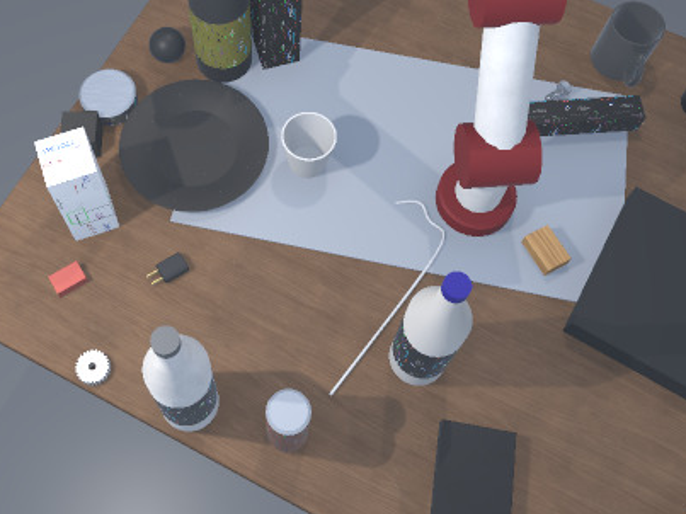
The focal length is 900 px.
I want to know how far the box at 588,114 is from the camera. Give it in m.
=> 1.34 m.
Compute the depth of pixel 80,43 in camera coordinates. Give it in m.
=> 2.42 m.
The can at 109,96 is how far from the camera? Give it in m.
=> 1.31 m.
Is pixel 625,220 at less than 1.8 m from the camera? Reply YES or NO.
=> YES.
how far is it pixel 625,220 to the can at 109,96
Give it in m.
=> 0.77 m.
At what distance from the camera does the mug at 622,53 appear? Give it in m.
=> 1.36 m.
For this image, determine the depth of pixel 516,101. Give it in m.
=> 1.10 m.
